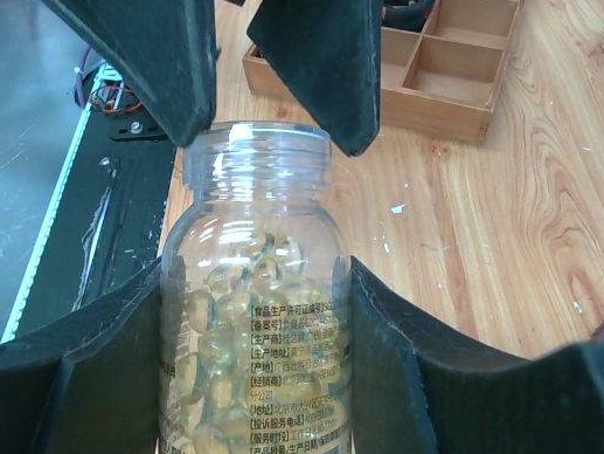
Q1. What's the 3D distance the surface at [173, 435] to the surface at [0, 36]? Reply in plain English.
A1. My estimate is 29.1 in.

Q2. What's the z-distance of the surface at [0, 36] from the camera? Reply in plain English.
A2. Maybe 24.6 in.

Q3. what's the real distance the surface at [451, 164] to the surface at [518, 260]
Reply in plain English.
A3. They're about 4.3 in apart.

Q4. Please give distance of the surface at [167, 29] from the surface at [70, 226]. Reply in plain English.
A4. Around 16.0 in, point to point.

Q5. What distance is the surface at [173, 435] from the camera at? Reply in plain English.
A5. Its depth is about 4.0 in.

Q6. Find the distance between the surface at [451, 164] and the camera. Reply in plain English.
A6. Close to 17.5 in.

